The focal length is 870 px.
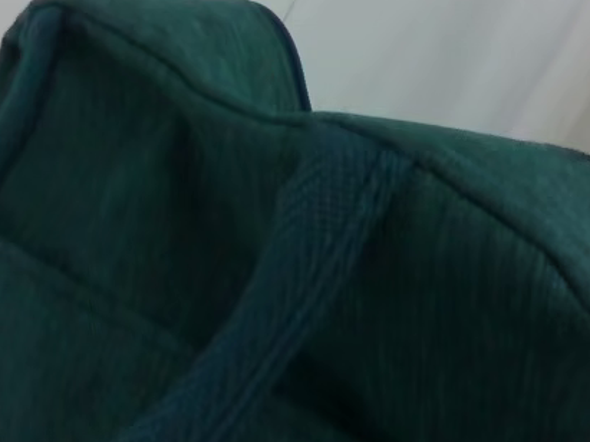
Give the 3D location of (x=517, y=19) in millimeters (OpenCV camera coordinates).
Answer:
(265, -241, 1062)

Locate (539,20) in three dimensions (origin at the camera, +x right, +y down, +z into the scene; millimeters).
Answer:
(309, -255, 1133)

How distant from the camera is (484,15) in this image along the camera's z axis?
96.9 centimetres

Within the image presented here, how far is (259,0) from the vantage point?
0.61 metres

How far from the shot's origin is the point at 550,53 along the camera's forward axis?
1257 millimetres

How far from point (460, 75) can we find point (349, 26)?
0.31 m

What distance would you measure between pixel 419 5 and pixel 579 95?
81.4cm

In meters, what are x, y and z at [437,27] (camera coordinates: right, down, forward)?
(0.142, -0.194, 0.885)

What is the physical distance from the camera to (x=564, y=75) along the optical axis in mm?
1383

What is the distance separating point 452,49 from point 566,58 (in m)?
0.46

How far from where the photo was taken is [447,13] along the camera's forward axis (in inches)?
34.93

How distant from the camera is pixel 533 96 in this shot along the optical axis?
131.0cm

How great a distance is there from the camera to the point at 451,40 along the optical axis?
0.94 metres

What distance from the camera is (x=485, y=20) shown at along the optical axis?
981 millimetres

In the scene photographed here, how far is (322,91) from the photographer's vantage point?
2.500 feet
